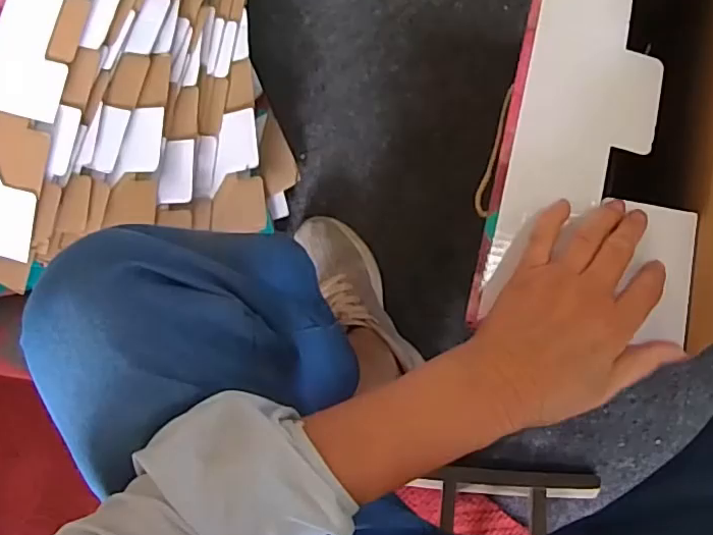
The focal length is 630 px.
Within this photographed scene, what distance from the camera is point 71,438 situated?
0.32 metres

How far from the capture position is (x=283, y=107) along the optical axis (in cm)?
75.6

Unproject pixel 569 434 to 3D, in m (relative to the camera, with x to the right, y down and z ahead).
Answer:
(0.239, 0.200, 0.683)

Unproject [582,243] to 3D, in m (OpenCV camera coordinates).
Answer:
(0.128, -0.012, 0.339)

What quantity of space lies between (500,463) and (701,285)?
1.305ft

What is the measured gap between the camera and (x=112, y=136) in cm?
59.5

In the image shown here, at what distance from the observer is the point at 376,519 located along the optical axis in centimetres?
40.4

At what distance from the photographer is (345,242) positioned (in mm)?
703

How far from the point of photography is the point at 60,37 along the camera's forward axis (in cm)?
53.2

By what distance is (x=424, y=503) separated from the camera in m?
0.70

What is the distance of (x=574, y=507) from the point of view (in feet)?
2.19

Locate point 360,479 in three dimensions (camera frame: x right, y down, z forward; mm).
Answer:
(-1, 104, 299)

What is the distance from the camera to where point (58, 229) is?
1.880 feet

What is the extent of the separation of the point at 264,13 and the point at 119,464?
633mm

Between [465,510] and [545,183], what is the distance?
0.46 metres
